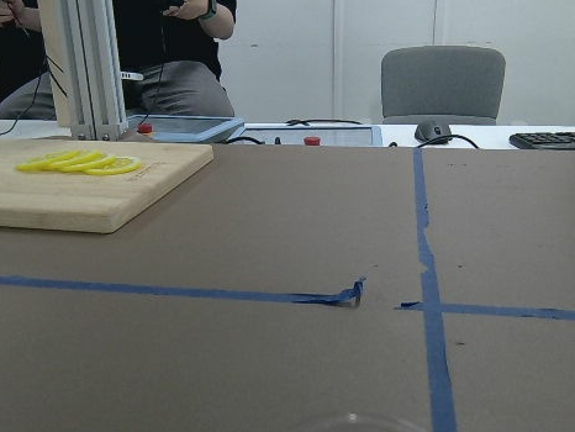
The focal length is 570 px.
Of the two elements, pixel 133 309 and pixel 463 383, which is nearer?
pixel 463 383

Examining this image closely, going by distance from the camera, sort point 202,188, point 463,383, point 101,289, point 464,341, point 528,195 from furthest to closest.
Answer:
1. point 202,188
2. point 528,195
3. point 101,289
4. point 464,341
5. point 463,383

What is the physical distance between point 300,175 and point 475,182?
17.5cm

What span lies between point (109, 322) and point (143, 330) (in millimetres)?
23

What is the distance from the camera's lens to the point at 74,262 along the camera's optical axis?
400 mm

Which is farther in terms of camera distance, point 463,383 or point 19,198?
point 19,198

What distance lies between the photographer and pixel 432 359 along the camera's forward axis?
279mm

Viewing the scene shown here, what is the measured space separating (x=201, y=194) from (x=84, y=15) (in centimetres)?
29.9

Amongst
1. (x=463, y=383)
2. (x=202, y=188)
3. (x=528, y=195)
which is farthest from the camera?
(x=202, y=188)

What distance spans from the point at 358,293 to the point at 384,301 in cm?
1.6

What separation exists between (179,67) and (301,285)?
4.680ft

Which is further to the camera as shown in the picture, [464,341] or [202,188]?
[202,188]

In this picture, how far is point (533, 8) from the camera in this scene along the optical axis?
7.699 ft

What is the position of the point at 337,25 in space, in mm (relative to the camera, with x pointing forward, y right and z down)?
(2493, 217, -826)

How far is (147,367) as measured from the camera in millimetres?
279

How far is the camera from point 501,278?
36.0 cm

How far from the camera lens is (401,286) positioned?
0.35m

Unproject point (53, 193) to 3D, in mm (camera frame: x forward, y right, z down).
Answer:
(491, -199, -19)

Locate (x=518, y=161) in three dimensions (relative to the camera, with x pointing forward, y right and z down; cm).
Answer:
(63.1, 25.7, -6.1)

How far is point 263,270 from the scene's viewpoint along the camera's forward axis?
0.38 meters

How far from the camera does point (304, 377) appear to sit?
10.56 inches

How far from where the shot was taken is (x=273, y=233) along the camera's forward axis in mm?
442

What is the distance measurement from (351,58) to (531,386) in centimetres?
241.0
